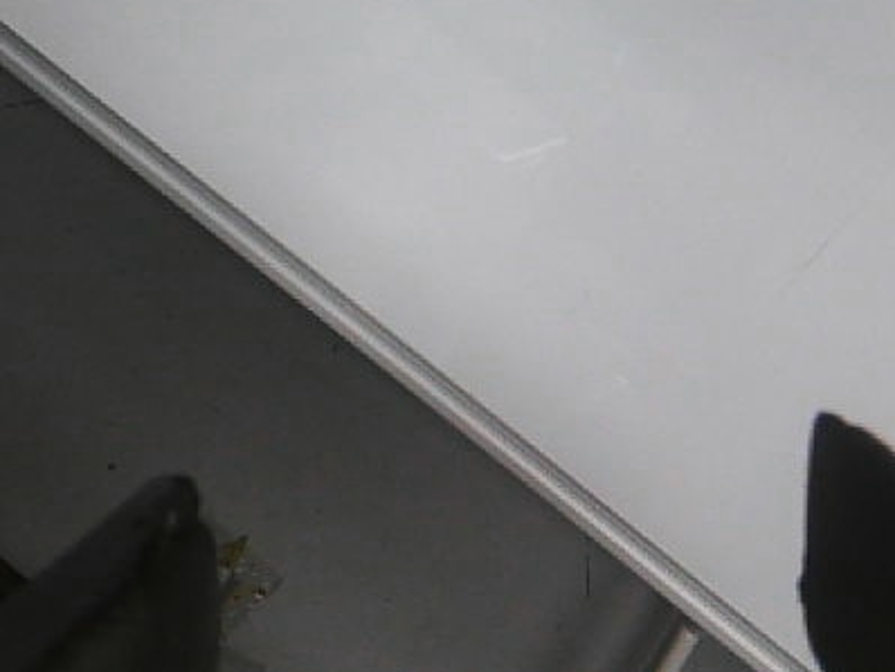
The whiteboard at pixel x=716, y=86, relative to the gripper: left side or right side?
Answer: I'd say right.
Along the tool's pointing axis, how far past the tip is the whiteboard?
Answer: 0.250 m along the approach axis.
